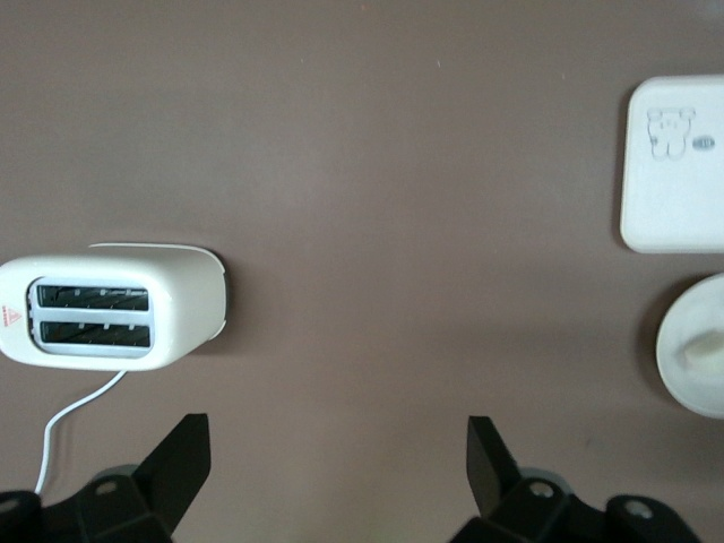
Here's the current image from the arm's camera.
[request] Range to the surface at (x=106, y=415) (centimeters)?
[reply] Approximately 67.6 centimetres.
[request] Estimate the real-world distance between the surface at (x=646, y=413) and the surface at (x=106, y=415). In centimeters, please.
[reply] Approximately 81.1 centimetres.
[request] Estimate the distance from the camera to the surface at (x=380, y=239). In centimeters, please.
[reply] Approximately 61.5 centimetres.
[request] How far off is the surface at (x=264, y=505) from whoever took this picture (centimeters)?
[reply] Approximately 68.2 centimetres.
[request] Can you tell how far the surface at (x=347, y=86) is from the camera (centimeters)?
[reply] Approximately 59.0 centimetres.
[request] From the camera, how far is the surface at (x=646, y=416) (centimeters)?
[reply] Approximately 63.0 centimetres.
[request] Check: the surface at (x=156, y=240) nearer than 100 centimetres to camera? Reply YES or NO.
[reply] YES.
